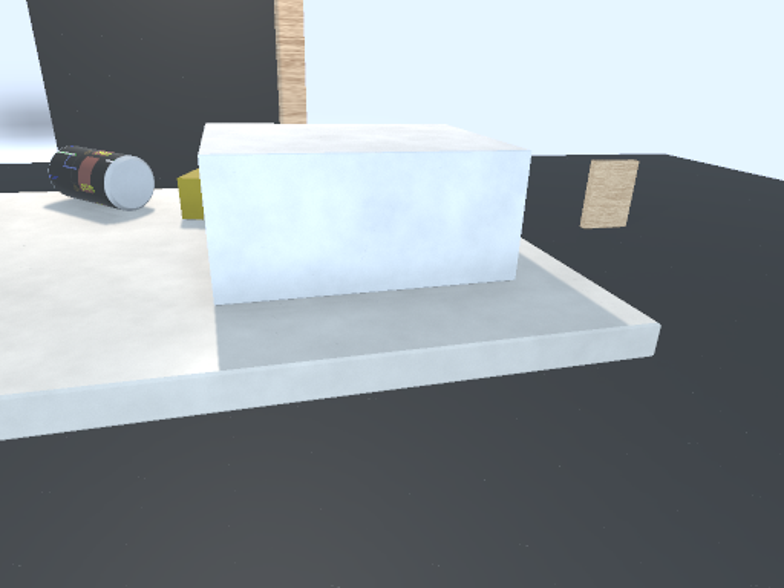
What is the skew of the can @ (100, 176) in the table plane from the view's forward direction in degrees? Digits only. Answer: 60
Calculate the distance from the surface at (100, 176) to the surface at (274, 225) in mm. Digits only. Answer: 341
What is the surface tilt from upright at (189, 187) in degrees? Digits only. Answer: 1
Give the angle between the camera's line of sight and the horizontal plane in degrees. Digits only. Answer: 23
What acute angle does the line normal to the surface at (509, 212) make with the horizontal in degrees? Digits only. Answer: 0
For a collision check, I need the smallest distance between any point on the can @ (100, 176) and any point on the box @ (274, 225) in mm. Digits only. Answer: 145
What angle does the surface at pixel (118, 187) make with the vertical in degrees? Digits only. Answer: 1
